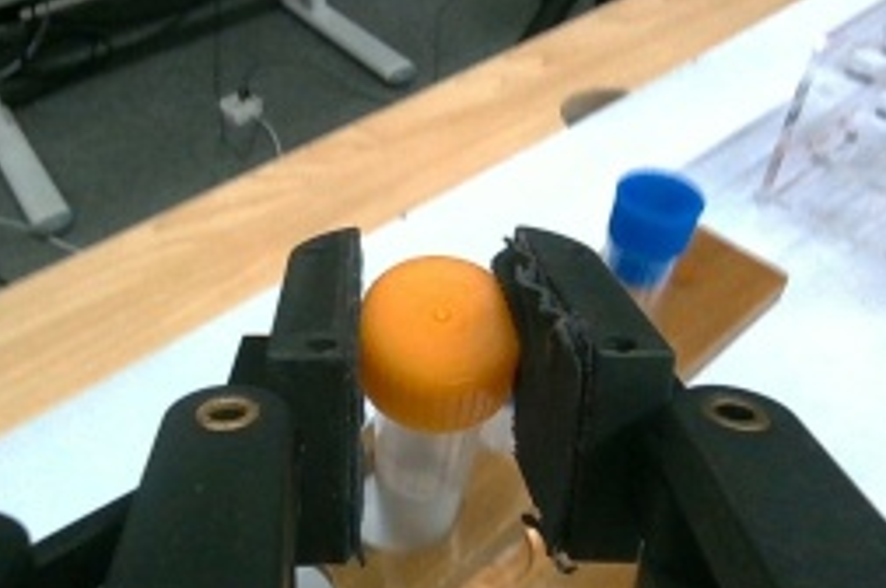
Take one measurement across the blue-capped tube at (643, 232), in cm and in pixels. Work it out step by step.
Actual span ≈ 1.5 cm
Edge pixels: (611, 216), (683, 252)
Span in the image = sqrt((683 - 611)^2 + (252 - 216)^2) = 80 px
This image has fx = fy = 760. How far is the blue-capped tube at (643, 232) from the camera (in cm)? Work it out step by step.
Depth = focal length * actual span / span in the image = 760 * 1.5 / 80 = 14.2 cm
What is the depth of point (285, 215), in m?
0.37
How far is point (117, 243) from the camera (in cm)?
36.1
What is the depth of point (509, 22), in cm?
170.4
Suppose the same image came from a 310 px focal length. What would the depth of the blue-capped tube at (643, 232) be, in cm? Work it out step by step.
Depth = focal length * actual span / span in the image = 310 * 1.5 / 80 = 5.8 cm
